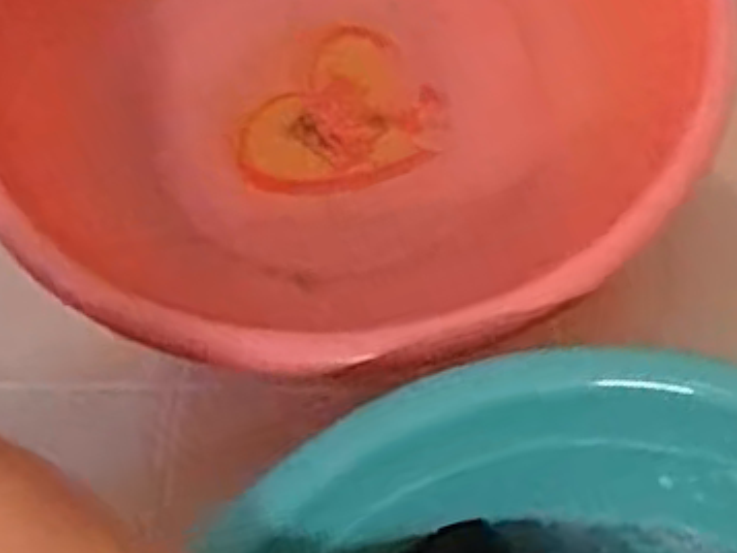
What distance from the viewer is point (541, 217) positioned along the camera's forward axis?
0.732 m

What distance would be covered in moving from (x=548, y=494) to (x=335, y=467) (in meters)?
0.138

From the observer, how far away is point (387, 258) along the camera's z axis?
0.755 m

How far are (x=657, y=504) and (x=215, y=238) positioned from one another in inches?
12.20

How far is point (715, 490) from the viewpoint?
1.963 feet

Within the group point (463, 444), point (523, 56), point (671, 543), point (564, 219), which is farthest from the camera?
point (523, 56)

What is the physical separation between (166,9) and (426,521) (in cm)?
37.5

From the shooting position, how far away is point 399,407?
55.5cm

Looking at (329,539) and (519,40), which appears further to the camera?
(519,40)

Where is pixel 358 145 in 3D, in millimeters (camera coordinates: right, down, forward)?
(-6, -83, 768)

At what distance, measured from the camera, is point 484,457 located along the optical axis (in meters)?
0.582

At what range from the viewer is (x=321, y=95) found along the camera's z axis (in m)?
0.784

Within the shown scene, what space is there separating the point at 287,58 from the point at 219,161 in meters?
0.086

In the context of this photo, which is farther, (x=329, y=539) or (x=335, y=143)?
(x=335, y=143)

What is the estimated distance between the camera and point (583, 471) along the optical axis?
0.609 metres

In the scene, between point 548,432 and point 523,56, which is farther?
point 523,56

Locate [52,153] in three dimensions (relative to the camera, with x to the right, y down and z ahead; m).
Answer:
(-0.191, -0.075, 0.754)

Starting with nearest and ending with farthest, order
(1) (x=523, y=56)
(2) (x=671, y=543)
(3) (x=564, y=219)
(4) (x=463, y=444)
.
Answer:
(4) (x=463, y=444) < (2) (x=671, y=543) < (3) (x=564, y=219) < (1) (x=523, y=56)

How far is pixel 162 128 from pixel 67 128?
5.7 cm

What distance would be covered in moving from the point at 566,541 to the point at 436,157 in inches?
9.66

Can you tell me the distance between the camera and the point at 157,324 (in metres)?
0.619

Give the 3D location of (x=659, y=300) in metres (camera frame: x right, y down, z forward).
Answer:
(0.189, 0.015, 0.789)

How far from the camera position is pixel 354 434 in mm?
554
